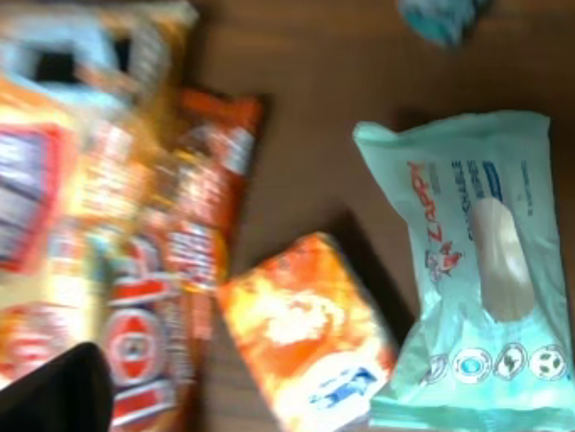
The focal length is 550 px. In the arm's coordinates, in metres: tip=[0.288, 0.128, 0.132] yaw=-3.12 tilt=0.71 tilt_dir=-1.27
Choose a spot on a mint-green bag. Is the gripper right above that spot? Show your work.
Mint-green bag: at (484, 375)
Going straight down, the gripper lands at: (431, 349)
Error right in the picture ≈ 0.017 m
Error up in the picture ≈ -0.009 m
Picture right, in the arm's axes = (cos(yaw), sin(yaw)) = (cos(-3.12), sin(-3.12)) = (-1.000, -0.022)
Picture up, in the arm's axes = (-sin(yaw), cos(yaw)) = (0.022, -1.000)
Move = error right × picture right + error up × picture up = 0.017 × (-1.000, -0.022) + (-0.009) × (0.022, -1.000) = (-0.017, 0.009) m
Goal = tip + move = (0.288, 0.128) + (-0.017, 0.009) = (0.271, 0.137) m
Length of the move = √((-0.017)² + 0.009²) = 0.019 m
Lined up (within 0.02 m)? 0.019 < 0.02, so yes
